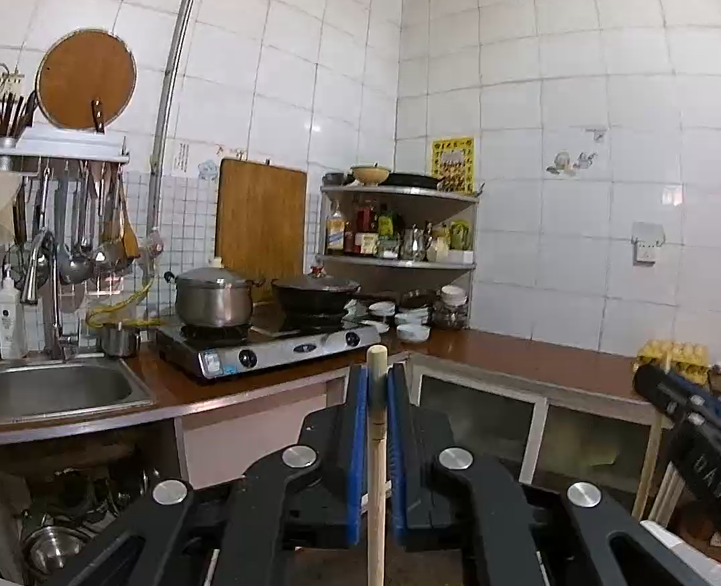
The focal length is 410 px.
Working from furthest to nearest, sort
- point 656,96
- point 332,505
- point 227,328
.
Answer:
point 656,96
point 227,328
point 332,505

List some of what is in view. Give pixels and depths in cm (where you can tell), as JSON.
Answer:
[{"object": "pot", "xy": [213, 302], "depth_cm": 115.4}, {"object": "wall rack", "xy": [44, 149], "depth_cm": 93.1}, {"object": "gas stove", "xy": [269, 349], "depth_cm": 117.0}, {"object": "pale wooden chopstick", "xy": [376, 520]}, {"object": "steel sink", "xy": [51, 389], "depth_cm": 82.9}]

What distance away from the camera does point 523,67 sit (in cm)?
170.6

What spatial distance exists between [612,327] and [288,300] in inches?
52.73

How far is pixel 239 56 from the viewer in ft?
4.797

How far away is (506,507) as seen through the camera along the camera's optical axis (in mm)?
61

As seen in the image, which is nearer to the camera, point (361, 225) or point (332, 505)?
point (332, 505)

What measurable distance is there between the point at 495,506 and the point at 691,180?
1.842 meters

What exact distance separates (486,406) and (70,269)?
1435 millimetres

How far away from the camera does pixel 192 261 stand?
4.840ft

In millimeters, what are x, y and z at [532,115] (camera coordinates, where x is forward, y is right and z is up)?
(1708, 809, 831)

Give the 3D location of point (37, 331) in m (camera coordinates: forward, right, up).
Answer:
(1.051, -1.056, -0.139)

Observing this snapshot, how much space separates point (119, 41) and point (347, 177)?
1.177 m

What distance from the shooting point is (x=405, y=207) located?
2.002m

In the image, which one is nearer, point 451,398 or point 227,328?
point 227,328

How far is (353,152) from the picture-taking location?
6.648ft

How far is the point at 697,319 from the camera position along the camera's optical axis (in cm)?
127.2

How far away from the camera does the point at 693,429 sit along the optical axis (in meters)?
0.106
